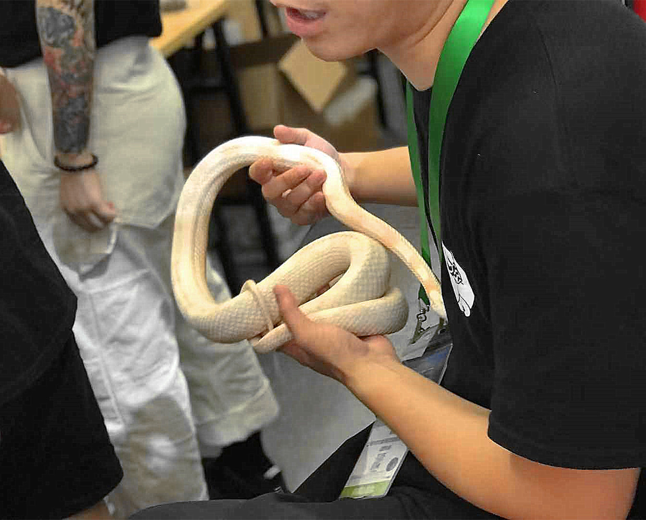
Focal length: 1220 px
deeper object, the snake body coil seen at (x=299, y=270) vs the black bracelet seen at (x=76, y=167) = black bracelet
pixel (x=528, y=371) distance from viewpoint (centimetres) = 100
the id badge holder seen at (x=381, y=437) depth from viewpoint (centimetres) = 127
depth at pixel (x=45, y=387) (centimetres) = 132
